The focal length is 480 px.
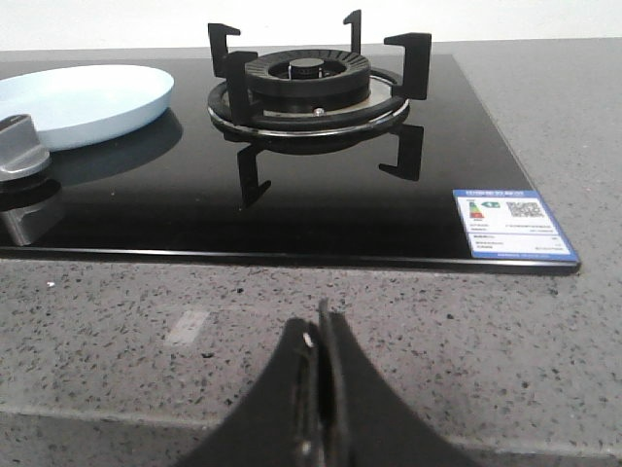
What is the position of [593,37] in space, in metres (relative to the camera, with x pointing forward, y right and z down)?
(0.642, 0.380, -0.246)

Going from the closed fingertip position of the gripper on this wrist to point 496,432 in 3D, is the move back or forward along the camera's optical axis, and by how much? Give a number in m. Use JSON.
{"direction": "forward", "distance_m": 0.038}

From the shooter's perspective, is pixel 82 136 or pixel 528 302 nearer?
pixel 528 302

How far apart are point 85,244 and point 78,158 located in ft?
0.390

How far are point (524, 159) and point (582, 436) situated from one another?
0.217 meters

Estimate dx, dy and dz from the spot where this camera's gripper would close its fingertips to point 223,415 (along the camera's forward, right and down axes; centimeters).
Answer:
(4.7, -3.2, 3.4)

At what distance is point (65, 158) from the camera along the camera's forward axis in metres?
0.342

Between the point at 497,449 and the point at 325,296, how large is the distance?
0.090m

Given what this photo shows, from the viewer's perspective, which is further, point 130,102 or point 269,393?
point 130,102

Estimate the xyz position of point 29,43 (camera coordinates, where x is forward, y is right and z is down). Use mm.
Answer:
(711, -410, -263)

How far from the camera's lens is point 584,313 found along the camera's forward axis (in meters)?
0.200

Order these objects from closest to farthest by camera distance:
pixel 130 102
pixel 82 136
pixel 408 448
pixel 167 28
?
pixel 408 448
pixel 82 136
pixel 130 102
pixel 167 28

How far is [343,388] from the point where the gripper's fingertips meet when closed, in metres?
0.037

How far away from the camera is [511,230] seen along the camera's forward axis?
0.241 metres

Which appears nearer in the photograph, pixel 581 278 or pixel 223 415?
pixel 223 415

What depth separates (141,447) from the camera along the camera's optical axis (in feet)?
0.513

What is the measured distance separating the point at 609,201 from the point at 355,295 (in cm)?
16.9

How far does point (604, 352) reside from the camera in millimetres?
181

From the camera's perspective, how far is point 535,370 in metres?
0.176

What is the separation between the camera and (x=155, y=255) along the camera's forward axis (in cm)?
23.9

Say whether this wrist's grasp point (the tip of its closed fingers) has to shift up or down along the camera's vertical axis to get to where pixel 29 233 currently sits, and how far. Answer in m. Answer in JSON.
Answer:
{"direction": "up", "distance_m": 0.026}

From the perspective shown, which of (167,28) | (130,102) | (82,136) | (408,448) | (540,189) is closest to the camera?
(408,448)

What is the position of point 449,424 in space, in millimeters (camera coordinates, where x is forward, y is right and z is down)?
(158, 46, 66)

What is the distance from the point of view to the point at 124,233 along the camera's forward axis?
25.5 cm

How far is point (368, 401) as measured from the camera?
76mm

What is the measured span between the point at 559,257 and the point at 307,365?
173 mm

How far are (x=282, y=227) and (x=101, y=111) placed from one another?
0.258m
